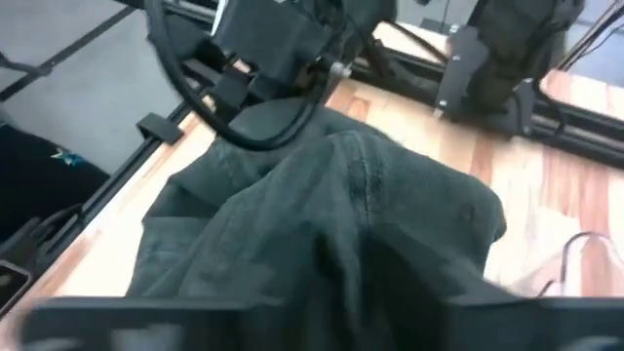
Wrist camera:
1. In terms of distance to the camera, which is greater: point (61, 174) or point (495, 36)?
point (61, 174)
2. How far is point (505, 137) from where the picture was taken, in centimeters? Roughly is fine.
43 cm
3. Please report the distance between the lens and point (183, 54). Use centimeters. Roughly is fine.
21 cm
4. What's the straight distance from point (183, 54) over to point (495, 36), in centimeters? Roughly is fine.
32 cm
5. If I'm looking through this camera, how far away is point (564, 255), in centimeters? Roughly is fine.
34 cm
